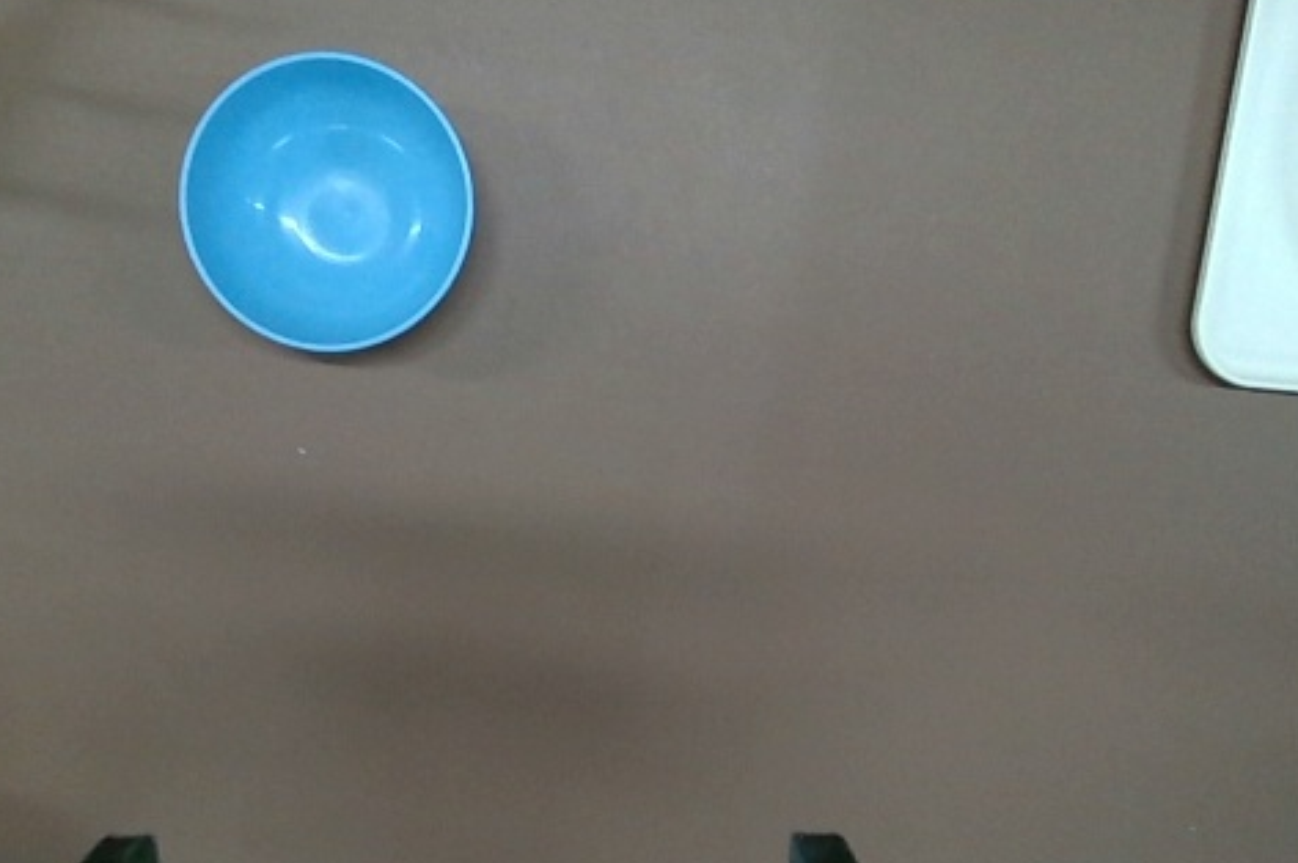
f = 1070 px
Question: Would panning the wrist camera slightly left bring the blue bowl at (325, 174) nearer the image centre?
Answer: yes

Question: Would tapping the blue bowl at (325, 174) from the right move it closer to the middle of the image?
Answer: no

